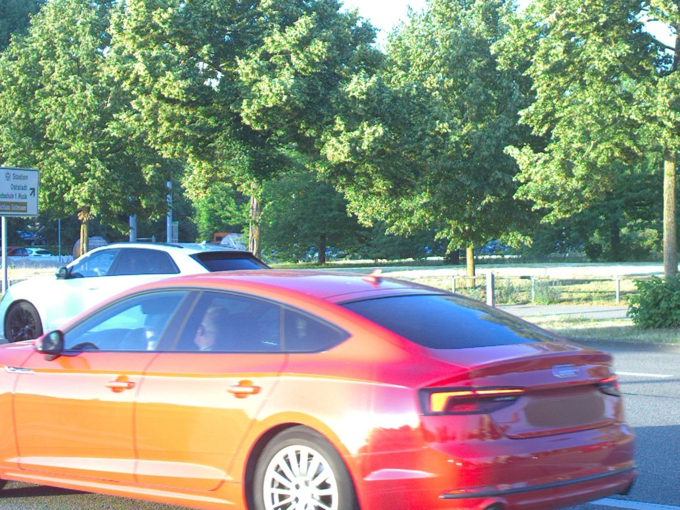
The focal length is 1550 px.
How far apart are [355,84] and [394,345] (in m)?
25.1

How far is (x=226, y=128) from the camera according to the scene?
33.1 meters

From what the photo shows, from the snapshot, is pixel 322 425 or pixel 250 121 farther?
pixel 250 121

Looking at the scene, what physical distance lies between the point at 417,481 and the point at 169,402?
64.8 inches

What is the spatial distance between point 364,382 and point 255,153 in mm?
26447

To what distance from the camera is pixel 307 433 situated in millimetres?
7367

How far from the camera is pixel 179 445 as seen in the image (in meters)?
7.99

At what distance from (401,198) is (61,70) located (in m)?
11.1

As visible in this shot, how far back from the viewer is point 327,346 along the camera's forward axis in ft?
24.6

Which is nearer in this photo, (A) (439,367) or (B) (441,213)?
(A) (439,367)

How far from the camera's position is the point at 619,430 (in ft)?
23.0

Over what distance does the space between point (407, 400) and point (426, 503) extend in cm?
48

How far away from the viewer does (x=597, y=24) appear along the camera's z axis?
25.3 m

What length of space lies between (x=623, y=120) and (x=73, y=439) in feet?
63.9

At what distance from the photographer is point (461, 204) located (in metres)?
38.4

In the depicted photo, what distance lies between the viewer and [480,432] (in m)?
6.79

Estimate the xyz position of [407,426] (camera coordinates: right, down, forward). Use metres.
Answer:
(0.31, 0.77, 6.98)

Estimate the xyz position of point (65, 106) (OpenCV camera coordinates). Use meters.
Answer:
(-7.92, -4.27, 44.98)

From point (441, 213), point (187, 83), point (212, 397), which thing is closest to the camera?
point (212, 397)

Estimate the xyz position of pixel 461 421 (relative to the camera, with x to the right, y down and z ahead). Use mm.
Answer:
(537, 732, 6852)

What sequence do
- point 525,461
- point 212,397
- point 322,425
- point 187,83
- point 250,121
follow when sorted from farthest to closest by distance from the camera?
point 250,121 > point 187,83 > point 212,397 > point 322,425 > point 525,461

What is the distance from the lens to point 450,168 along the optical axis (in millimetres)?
38209

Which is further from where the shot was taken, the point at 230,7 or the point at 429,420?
the point at 230,7
